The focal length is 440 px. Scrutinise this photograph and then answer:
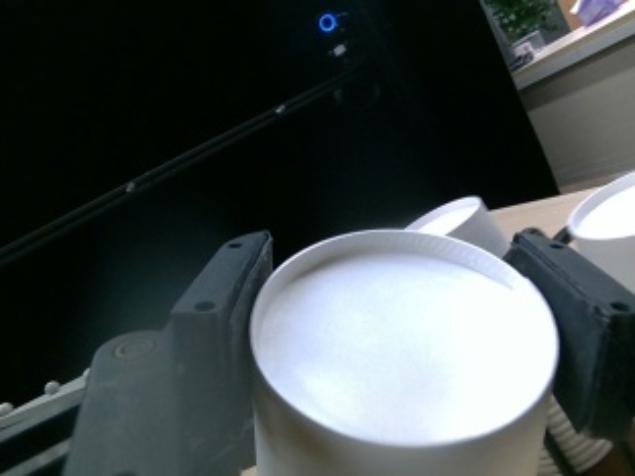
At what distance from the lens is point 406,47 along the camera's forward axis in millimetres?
1451

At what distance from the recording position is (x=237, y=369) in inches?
3.03

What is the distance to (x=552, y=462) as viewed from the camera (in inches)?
8.28

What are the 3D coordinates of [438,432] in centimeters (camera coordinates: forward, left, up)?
(6.4, -1.8, -2.9)

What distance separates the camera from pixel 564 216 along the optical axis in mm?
499

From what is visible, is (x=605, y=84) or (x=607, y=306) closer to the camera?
(x=607, y=306)

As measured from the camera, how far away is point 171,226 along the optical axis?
49.19 inches

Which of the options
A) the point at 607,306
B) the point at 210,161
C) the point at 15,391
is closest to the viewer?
the point at 607,306

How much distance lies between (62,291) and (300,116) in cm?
84.9

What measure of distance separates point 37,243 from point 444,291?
1230mm

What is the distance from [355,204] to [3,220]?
97.3cm

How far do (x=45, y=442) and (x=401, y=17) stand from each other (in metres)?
1.578

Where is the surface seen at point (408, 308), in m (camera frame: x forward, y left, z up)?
(0.084, -0.017, -0.013)

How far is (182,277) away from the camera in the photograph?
1.249m

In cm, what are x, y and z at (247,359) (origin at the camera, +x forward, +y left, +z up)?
(8.1, 1.3, -2.2)

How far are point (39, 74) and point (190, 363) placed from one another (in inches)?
52.57

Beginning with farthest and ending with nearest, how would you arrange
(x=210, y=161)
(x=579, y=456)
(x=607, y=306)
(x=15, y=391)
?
(x=210, y=161)
(x=15, y=391)
(x=579, y=456)
(x=607, y=306)

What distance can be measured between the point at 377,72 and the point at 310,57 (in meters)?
0.240

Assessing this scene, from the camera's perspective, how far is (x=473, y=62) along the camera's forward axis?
1328 millimetres

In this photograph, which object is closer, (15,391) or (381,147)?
(15,391)

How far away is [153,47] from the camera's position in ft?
4.197

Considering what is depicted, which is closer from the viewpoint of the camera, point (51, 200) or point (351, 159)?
point (51, 200)

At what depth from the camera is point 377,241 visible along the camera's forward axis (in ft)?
0.321
